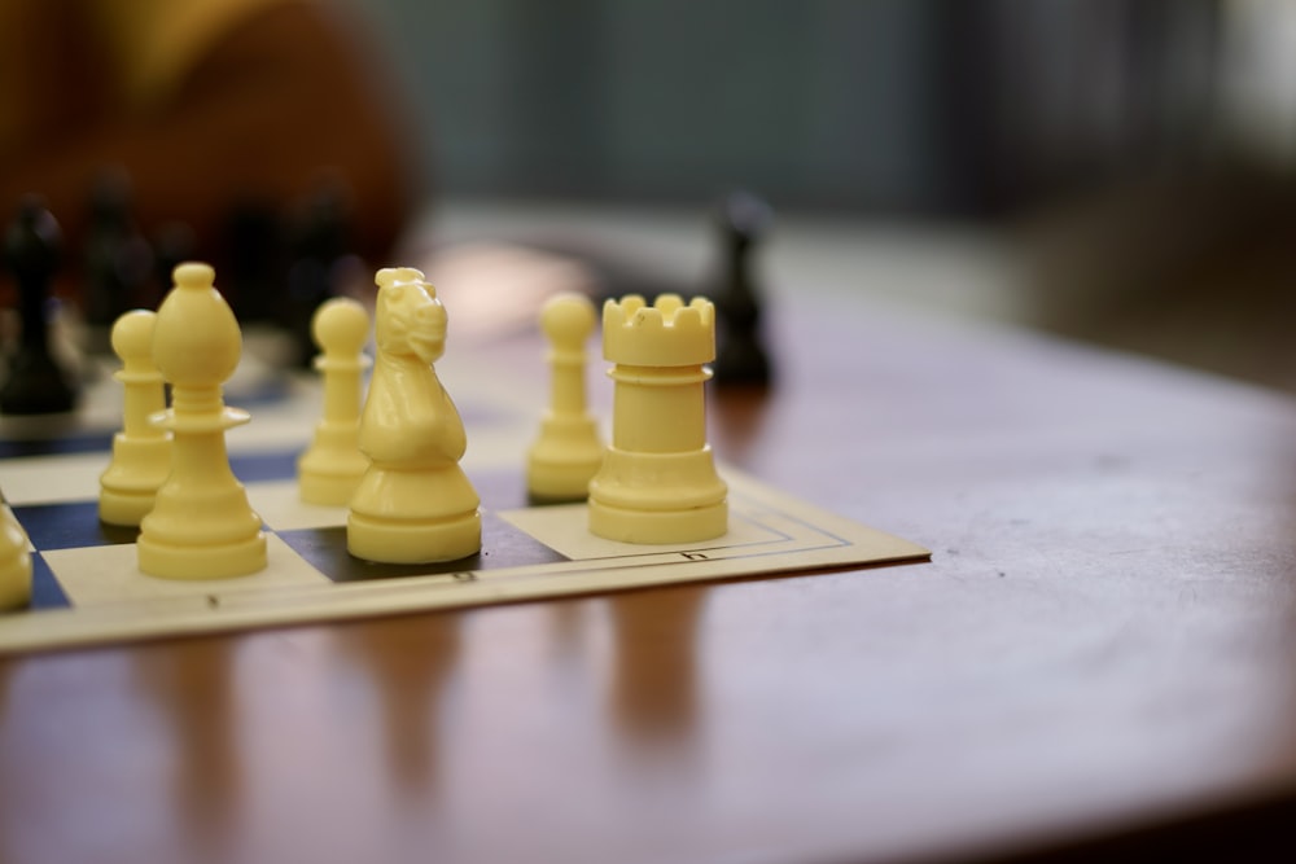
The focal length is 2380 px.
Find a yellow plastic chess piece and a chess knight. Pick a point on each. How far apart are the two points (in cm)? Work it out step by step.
Yellow plastic chess piece: at (200, 455), depth ≈ 51.8 cm
Chess knight: at (411, 438), depth ≈ 52.1 cm
Difference across the image ≈ 4.6 cm
Depth difference = 52.1 − 51.8 = 0.3 cm
Distance = √(difference across the image² + depth difference²) = √(4.6² + 0.3²) = 4.6 cm
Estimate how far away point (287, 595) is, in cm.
49.8
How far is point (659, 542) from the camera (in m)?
0.54
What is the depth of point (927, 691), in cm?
44.8
